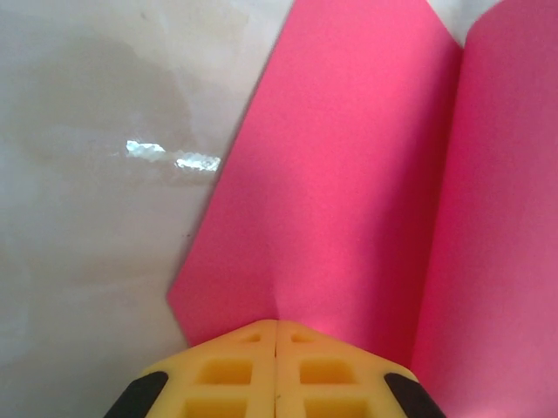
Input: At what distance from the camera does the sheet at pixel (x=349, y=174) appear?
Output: 9.0 cm.
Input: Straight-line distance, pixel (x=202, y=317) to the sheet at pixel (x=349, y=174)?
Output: Straight line: 5.1 cm.
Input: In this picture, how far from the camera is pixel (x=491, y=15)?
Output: I'd estimate 8.5 cm.
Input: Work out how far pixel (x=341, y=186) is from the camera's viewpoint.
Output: 8.9 cm.
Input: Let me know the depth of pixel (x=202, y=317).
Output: I'd estimate 8.0 cm.
